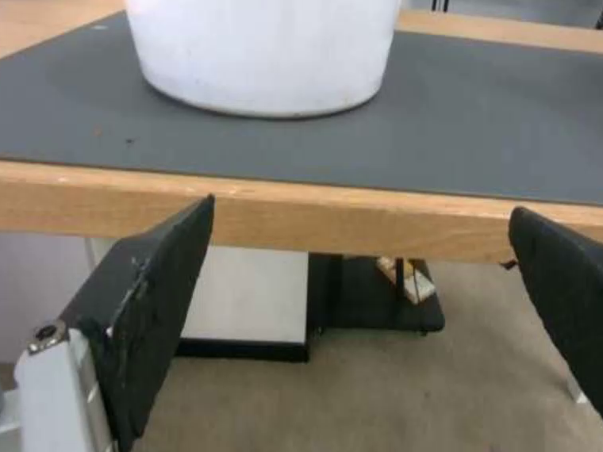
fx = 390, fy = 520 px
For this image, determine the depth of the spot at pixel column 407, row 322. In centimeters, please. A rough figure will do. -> 118 centimeters
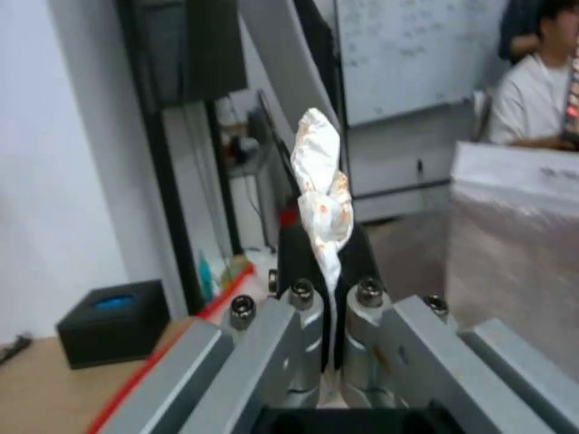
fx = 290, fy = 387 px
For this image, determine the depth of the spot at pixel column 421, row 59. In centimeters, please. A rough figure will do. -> 249 centimeters
